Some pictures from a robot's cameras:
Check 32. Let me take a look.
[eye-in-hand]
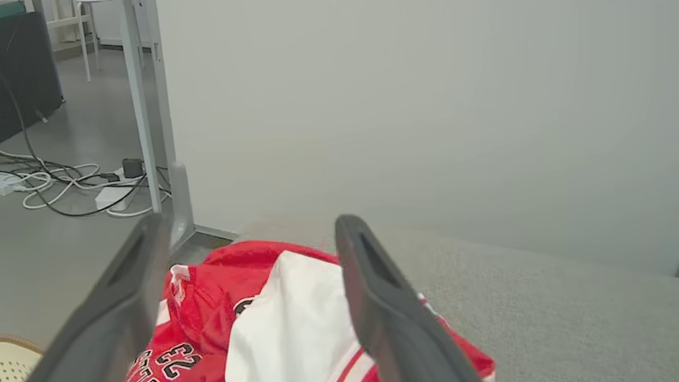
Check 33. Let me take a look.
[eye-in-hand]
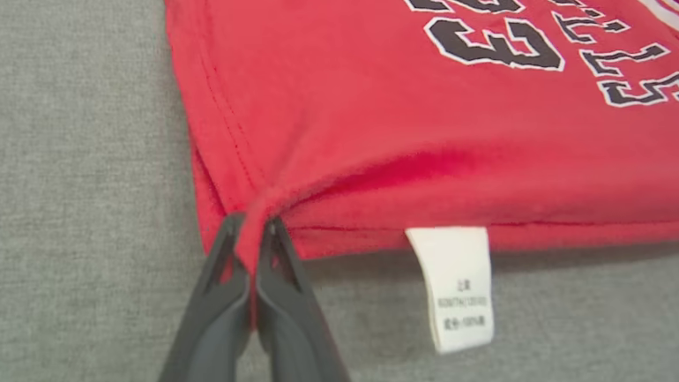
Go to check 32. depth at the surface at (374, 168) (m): 0.836
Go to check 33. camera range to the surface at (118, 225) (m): 0.132
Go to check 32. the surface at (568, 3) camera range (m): 0.639
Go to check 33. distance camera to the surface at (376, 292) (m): 0.149
